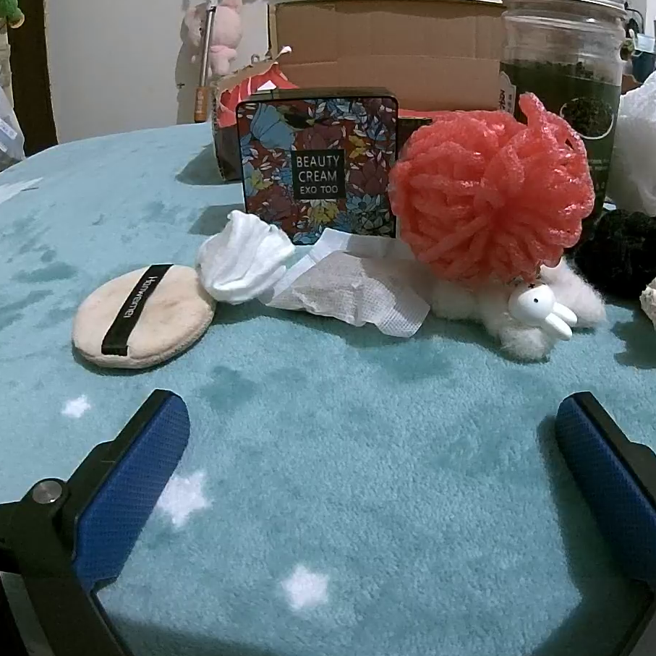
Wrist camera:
**Compute the depth of the white cotton wad at [242, 260] in camera coordinates. No need to be exact.**
14 cm

**How wide is the white cotton wad at [242, 260], for grasping purposes? No need to be exact.**
3 cm

**Which one is deeper in the image, the red puff at [491, 194] or the metal-lidded jar?**
The metal-lidded jar

